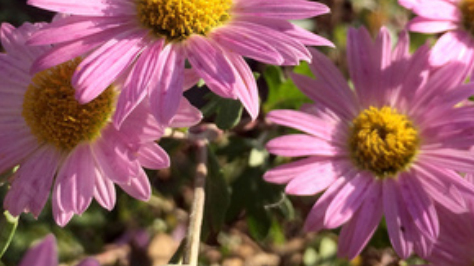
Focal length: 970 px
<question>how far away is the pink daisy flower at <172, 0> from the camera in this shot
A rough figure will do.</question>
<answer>185 mm</answer>
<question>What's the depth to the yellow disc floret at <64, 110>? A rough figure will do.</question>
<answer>183 mm</answer>
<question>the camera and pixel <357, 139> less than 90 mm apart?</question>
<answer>no</answer>
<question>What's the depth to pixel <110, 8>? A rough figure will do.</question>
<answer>184 mm</answer>
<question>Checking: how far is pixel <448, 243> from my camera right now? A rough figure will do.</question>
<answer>193 mm</answer>
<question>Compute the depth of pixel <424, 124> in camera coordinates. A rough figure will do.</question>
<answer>197 mm</answer>
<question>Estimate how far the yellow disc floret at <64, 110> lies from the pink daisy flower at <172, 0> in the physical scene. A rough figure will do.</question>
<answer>29 mm</answer>
